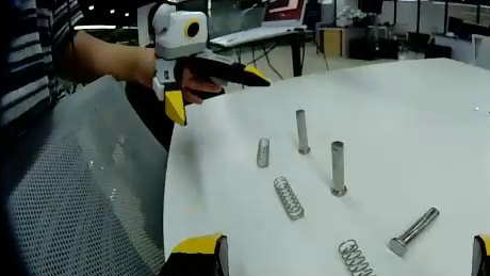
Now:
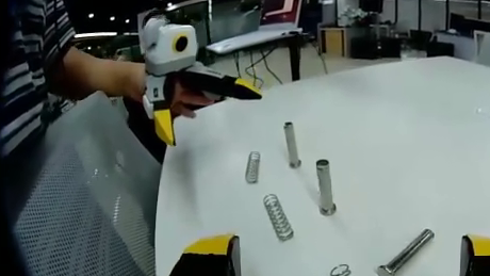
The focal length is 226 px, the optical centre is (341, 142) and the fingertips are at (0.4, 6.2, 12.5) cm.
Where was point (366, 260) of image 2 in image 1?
[377, 235]
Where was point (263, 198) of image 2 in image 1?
[274, 181]
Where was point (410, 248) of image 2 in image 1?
[419, 224]
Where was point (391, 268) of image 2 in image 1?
[402, 240]
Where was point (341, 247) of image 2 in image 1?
[351, 224]
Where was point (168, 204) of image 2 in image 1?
[176, 186]
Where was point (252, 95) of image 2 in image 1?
[262, 82]
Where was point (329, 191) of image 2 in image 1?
[342, 172]
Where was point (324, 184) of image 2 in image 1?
[337, 166]
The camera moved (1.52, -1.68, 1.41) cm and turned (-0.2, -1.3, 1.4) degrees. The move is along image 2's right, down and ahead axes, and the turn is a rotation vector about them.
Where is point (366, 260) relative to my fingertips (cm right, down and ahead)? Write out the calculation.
In image 1: (377, 235)
Lens distortion: too large to triangulate
Depth by eye ≈ 16.6 cm
Right of the camera ≈ 2.0 cm
Down from the camera ≈ 9.6 cm
From the fingertips = (right, down, depth) - fingertips = (2.0, 9.6, 16.6) - (0.4, 6.2, 12.5) = (1.6, 3.4, 4.1) cm
Is that point where the fingertips would close? no
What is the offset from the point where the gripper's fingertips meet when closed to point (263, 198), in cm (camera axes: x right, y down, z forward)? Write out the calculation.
In image 1: (274, 181)
Lens distortion: too large to triangulate
Depth by eye ≈ 23.4 cm
Right of the camera ≈ -8.7 cm
Down from the camera ≈ 6.2 cm
From the fingertips = (right, down, depth) - fingertips = (-8.7, 6.2, 23.4) - (0.4, 6.2, 12.5) = (-9.1, 0.0, 10.9) cm
Is that point where the fingertips would close? no
